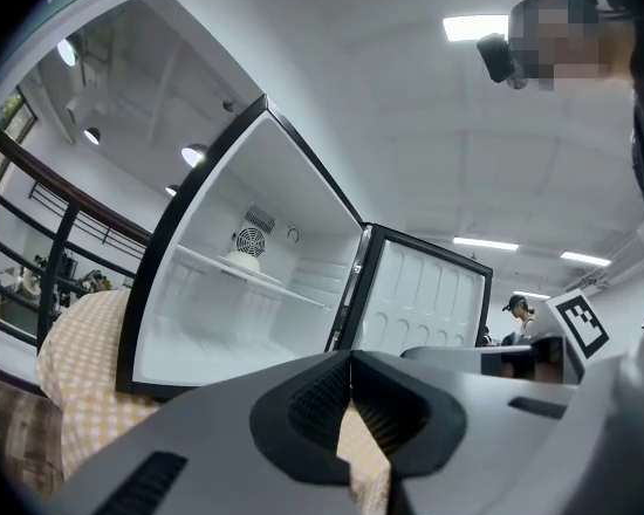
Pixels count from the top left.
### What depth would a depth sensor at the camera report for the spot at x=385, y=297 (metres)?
0.425

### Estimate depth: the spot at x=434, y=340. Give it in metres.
0.381

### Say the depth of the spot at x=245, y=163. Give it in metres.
0.363

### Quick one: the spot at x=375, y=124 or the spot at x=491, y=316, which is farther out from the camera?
spot at x=491, y=316

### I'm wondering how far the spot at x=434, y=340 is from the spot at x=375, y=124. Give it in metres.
2.930

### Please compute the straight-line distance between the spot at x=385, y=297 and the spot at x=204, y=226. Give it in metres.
0.472

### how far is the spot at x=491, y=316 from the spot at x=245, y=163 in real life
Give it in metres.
7.117

